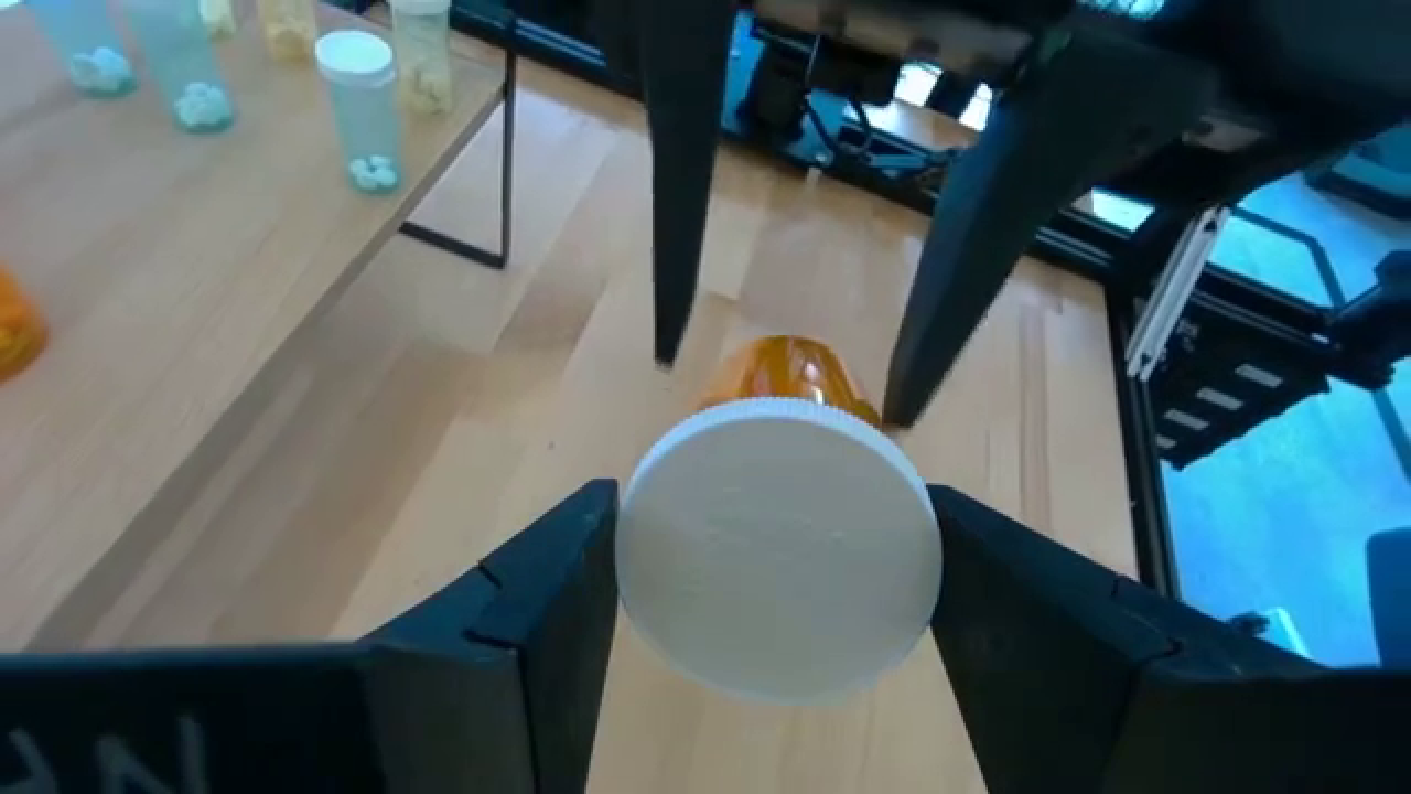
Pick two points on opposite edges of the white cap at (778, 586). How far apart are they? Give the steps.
True size: about 4.3 cm
Endpoints: (778, 398), (778, 700)
Size in the image = 700 - 398 = 302 px
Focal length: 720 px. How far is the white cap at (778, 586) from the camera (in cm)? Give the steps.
Distance = focal length * true size / size in the image = 720 * 4.3 / 302 = 10.3 cm
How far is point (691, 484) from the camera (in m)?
0.097
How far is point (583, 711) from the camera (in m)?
0.082
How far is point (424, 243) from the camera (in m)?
0.495
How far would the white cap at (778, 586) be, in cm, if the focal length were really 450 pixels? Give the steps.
Distance = focal length * true size / size in the image = 450 * 4.3 / 302 = 6.4 cm
